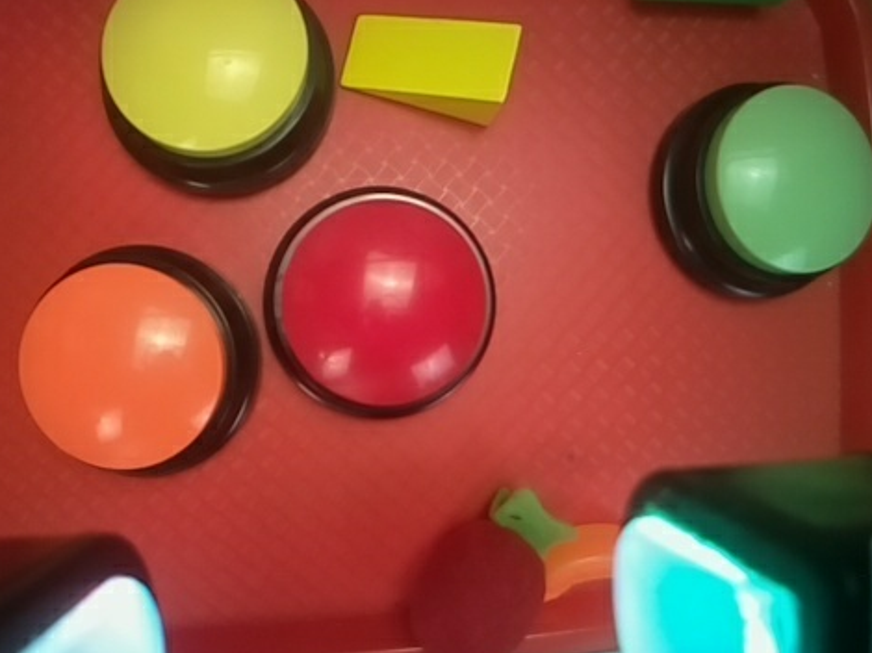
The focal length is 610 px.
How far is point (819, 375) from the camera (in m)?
0.257
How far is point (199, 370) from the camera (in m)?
0.207
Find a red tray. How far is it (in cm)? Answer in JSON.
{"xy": [620, 373], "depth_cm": 24.9}
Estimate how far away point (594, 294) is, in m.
0.247
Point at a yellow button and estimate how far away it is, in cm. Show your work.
Pixel: (205, 34)
Edge pixels: (102, 54), (307, 54)
Size in pixels = 307 - 102 = 205 px
Actual size ≈ 6.9 cm
Distance = focal length × actual size / size in pixels = 610 × 6.9 / 205 = 20.5 cm
